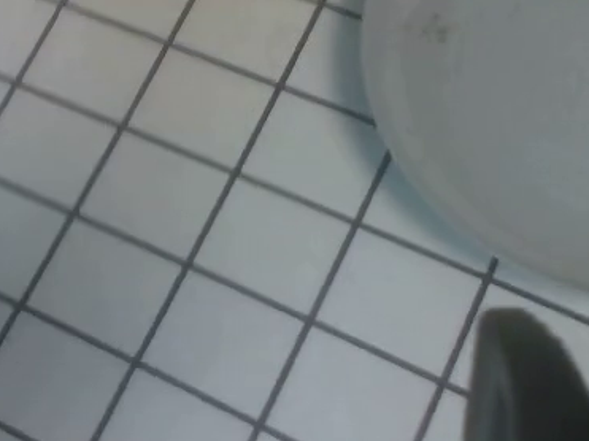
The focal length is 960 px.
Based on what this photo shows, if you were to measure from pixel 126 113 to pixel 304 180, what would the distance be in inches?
2.88

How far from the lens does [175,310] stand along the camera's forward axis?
0.337 meters

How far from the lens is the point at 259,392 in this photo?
327 mm

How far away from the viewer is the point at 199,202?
1.148ft

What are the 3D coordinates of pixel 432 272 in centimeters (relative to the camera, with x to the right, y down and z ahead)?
(4.7, 1.8, 33.8)

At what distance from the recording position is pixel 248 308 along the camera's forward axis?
0.337 meters

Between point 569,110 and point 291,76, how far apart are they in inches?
3.93

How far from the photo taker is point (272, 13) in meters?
0.374

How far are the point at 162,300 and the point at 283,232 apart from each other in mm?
49

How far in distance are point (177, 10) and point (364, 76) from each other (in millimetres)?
85

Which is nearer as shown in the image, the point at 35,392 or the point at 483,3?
the point at 35,392

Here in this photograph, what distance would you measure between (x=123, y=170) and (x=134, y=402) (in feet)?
0.283

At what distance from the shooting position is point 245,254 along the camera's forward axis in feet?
1.125

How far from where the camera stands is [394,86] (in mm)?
355

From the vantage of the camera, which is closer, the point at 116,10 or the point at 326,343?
the point at 326,343

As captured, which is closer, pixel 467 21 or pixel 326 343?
pixel 326 343

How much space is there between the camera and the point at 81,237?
0.346 meters

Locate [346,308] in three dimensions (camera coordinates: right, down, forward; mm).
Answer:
(18, 30, 335)

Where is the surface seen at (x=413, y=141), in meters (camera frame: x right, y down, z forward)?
(0.042, -0.028, 0.346)

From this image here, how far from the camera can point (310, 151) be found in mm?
354

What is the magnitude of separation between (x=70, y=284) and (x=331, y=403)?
0.331ft
